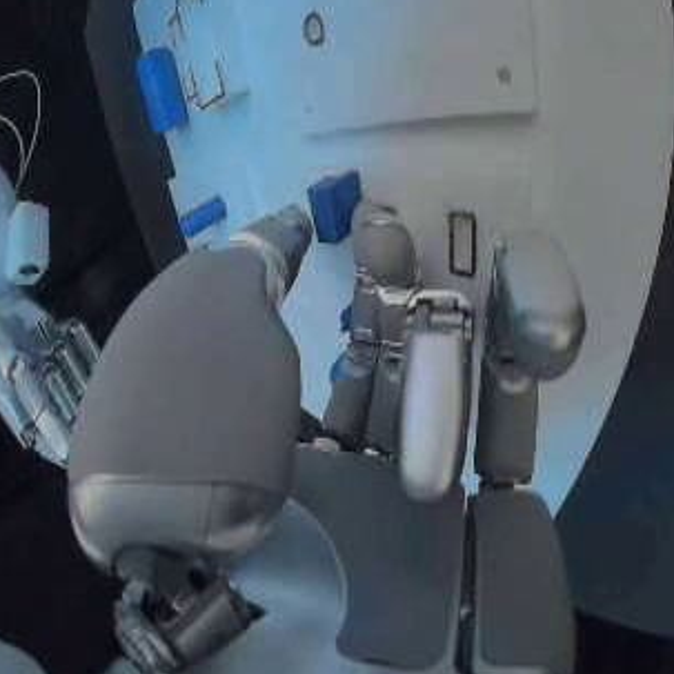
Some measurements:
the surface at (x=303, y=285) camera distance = 8.5 in
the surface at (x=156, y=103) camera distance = 7.5 in
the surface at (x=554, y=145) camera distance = 3.2 in
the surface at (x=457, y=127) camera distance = 3.9 in
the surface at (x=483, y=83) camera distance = 3.2 in
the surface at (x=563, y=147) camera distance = 3.1 in
